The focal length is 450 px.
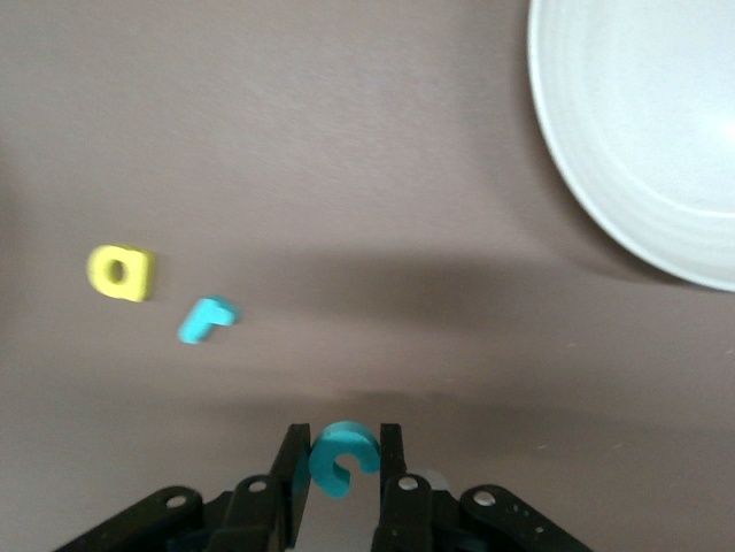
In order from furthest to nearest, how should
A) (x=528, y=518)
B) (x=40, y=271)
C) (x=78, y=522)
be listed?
(x=78, y=522), (x=40, y=271), (x=528, y=518)

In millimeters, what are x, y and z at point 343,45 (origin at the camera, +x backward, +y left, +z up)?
(-189, 12, 100)

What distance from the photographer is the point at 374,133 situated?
0.195m

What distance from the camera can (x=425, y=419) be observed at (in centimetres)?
21.8

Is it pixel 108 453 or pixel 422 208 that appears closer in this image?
pixel 422 208

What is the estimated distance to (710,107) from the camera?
182mm

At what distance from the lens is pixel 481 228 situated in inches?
7.88

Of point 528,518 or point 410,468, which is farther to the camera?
point 410,468

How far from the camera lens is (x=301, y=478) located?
0.142 meters

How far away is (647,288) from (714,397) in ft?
0.210

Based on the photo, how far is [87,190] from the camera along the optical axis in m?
0.206

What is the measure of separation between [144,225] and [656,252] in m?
0.223

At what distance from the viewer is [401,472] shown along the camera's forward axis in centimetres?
12.6

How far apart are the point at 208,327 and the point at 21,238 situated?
0.100 meters

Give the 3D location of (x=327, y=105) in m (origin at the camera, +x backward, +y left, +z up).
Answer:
(-0.194, 0.019, 0.077)

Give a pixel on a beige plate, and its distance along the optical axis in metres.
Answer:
[644, 138], 0.185 metres

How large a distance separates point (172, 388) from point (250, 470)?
5.8 centimetres

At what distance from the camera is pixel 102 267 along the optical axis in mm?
206
